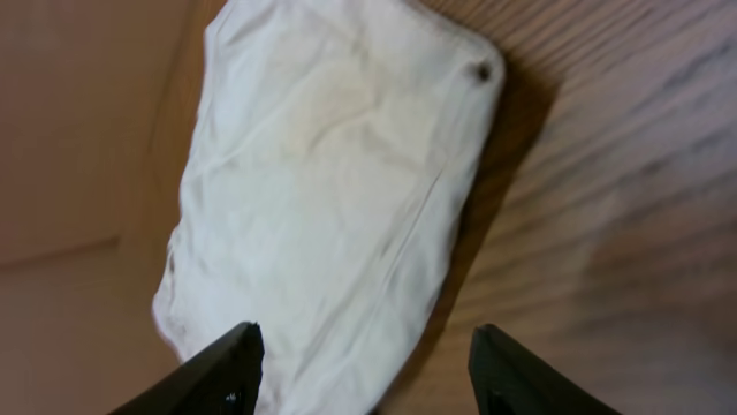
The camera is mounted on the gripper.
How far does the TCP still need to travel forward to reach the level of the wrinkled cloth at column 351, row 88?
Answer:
About 12.3 cm
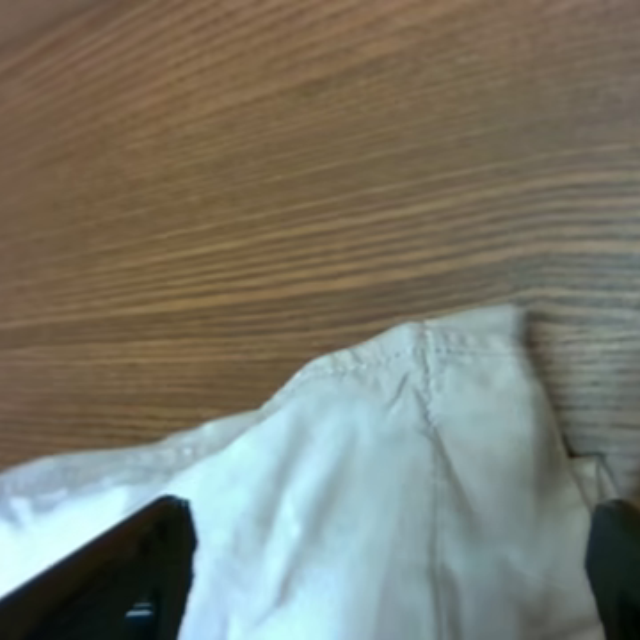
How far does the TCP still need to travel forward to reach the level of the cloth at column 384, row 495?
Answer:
About 6.2 cm
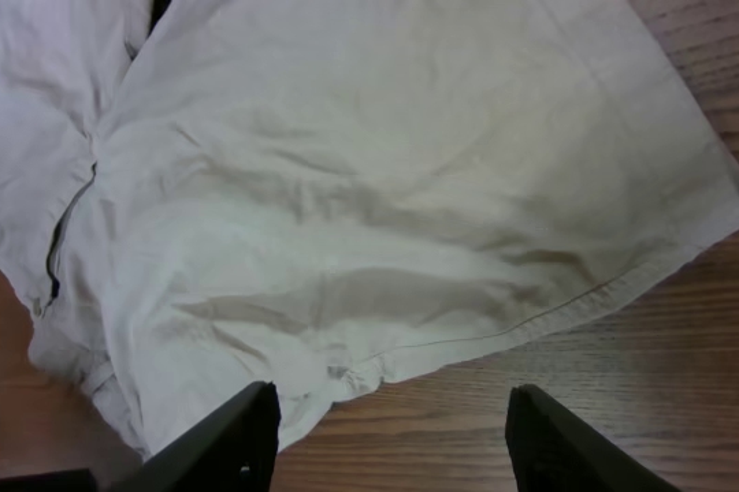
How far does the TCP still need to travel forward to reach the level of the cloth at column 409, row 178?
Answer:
About 16.9 cm
